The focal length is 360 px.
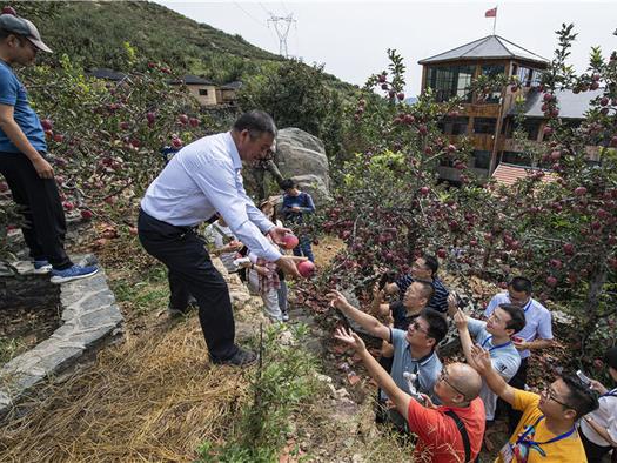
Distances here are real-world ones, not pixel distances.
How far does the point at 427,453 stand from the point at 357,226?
8.05 ft

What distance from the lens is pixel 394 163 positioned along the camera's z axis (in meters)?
4.59

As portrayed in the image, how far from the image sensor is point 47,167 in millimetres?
2637

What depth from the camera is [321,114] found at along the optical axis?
43.9 feet

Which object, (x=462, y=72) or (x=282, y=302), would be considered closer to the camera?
(x=282, y=302)

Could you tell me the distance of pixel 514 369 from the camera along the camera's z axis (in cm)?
281

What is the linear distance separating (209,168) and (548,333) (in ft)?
11.1

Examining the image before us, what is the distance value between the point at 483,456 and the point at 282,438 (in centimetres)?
230

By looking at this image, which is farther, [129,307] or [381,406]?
[129,307]

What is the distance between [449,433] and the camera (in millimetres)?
1993

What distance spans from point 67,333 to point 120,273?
62.2 inches

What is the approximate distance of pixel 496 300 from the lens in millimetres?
3479

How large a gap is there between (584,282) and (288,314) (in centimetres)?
387

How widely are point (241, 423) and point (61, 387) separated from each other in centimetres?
123

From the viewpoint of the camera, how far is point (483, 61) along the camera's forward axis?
1942 centimetres

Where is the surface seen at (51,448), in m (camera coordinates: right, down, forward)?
(-1.37, 1.16, 1.95)

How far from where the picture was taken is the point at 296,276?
2311mm

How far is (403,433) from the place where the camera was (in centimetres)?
246

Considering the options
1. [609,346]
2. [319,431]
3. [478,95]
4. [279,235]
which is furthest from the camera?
[478,95]

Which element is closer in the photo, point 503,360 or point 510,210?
point 503,360

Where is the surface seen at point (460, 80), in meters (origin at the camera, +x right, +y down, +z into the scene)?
(8.96, -8.92, 21.05)

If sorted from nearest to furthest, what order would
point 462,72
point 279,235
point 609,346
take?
point 279,235
point 609,346
point 462,72

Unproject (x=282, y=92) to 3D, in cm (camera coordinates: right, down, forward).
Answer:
(-90, -487, 1262)
